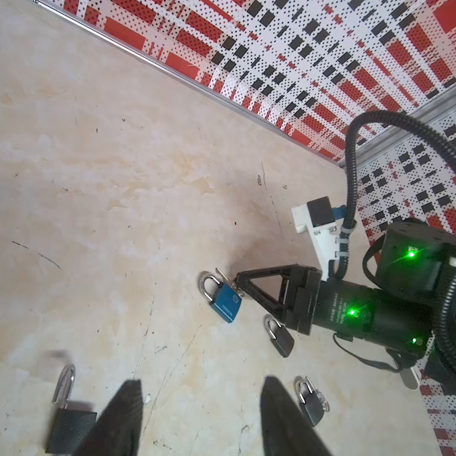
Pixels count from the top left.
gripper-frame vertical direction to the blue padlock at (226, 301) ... down
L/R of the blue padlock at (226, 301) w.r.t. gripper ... right
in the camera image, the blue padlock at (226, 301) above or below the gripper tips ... above
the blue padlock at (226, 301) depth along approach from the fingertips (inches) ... 8.9
